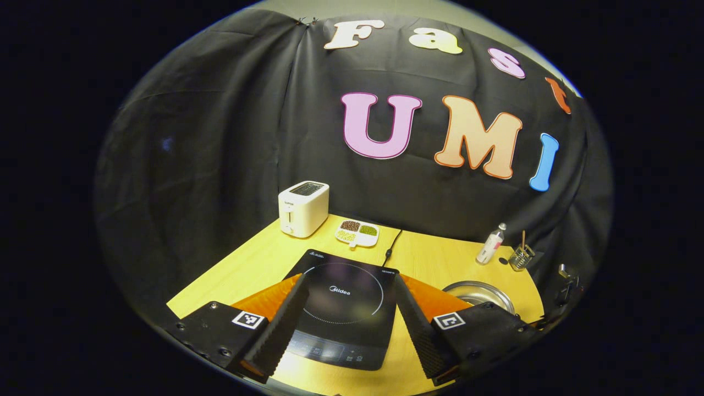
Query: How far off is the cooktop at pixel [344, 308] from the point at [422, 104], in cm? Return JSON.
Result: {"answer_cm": 76.1}
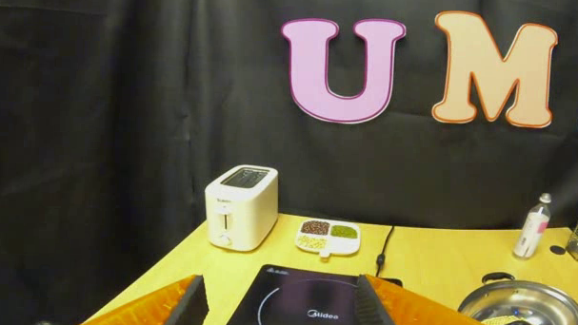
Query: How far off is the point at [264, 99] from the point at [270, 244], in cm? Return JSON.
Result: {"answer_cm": 46.9}
